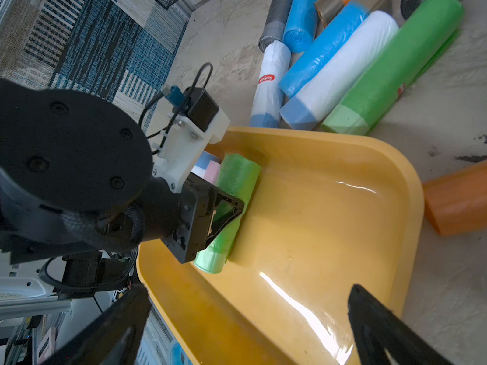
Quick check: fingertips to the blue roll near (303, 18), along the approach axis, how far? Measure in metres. That'd be 0.320 metres.
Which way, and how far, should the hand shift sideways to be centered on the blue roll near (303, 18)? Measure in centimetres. 8.2 centimetres right to line up with the blue roll near (303, 18).
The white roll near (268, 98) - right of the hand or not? yes
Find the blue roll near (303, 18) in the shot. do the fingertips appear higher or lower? The fingertips are lower in the shot.
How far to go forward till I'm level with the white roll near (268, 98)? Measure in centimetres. That'd be 26.3 centimetres.
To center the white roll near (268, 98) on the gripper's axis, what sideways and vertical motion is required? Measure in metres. Aligning the claw with the white roll near (268, 98) in gripper coordinates takes 0.029 metres right and 0.055 metres up.
